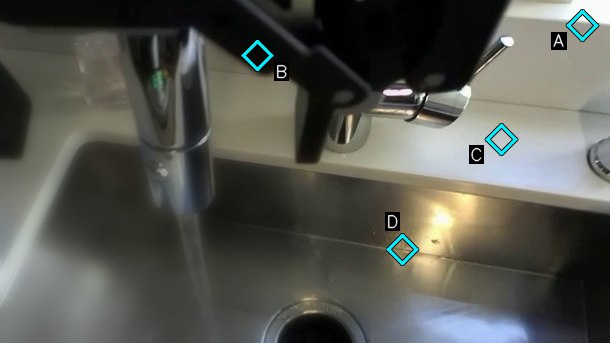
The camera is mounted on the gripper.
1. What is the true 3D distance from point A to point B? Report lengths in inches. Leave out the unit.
17
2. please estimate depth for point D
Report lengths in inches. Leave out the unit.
24
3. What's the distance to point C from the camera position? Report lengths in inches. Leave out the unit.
19
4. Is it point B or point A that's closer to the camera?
point B
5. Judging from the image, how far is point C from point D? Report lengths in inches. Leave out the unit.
7
